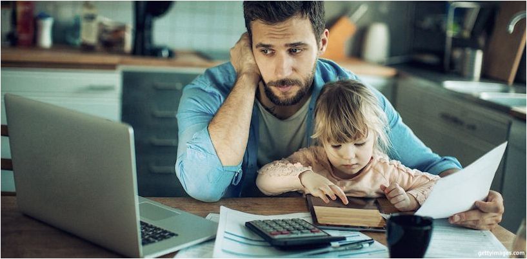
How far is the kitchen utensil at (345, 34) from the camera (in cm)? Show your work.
Edges: (362, 3), (337, 61)
Real size ≈ 39.0 cm
Size in the image = √((362 − 337)² + (61 − 3)²) = 63 px
Focal length ≈ 590 px
Distance = focal length × real size / size in the image = 590 × 39.0 / 63 = 365.2 cm
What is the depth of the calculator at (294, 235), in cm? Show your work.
Edges: (245, 222), (345, 239)
Real size ≈ 18.9 cm
Size in the image = √((345 − 245)² + (239 − 222)²) = 101 px
Distance = focal length × real size / size in the image = 590 × 18.9 / 101 = 110.4 cm
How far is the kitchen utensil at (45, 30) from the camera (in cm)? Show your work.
Edges: (44, 12), (43, 48)
Real size ≈ 20.1 cm
Size in the image = √((44 − 43)² + (48 − 12)²) = 36 px
Distance = focal length × real size / size in the image = 590 × 20.1 / 36 = 329.4 cm
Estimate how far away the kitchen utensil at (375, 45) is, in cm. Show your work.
Edges: (378, 22), (374, 63)
Real size ≈ 26.3 cm
Size in the image = √((378 − 374)² + (63 − 22)²) = 41 px
Distance = focal length × real size / size in the image = 590 × 26.3 / 41 = 378.5 cm
